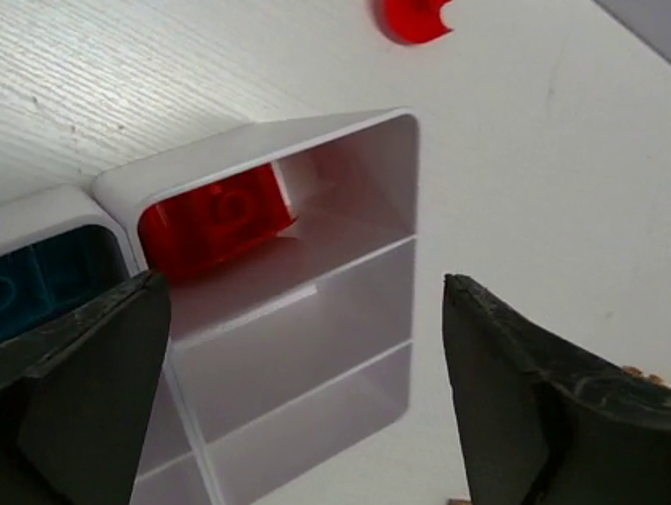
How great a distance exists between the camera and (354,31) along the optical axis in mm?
326

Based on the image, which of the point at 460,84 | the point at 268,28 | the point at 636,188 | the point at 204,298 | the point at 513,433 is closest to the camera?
the point at 513,433

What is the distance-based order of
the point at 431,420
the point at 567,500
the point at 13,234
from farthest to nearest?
the point at 431,420, the point at 13,234, the point at 567,500

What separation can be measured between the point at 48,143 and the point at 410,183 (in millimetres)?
164

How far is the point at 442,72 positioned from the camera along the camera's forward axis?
13.93 inches

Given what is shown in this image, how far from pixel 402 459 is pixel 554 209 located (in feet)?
0.608

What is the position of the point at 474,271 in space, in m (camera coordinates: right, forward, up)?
(0.085, 0.389, -0.011)

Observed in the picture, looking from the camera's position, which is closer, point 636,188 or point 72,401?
point 72,401

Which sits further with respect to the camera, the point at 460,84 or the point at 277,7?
the point at 460,84

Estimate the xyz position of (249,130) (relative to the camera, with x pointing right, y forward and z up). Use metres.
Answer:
(-0.038, 0.273, 0.053)

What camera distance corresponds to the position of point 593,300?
1.439 feet

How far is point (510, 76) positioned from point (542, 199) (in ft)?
0.269

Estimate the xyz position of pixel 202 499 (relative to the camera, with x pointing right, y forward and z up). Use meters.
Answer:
(-0.053, 0.254, -0.098)

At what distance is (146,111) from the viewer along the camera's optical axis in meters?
0.288

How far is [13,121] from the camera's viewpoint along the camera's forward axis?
264mm

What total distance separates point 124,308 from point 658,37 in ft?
1.369

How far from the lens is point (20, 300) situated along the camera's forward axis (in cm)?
21.7

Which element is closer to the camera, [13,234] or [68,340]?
[68,340]

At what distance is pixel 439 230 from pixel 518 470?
28.5 cm

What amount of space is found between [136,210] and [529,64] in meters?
0.297

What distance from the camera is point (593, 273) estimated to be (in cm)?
43.4

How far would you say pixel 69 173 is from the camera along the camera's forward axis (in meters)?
0.278

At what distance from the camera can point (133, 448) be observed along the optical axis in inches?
4.93
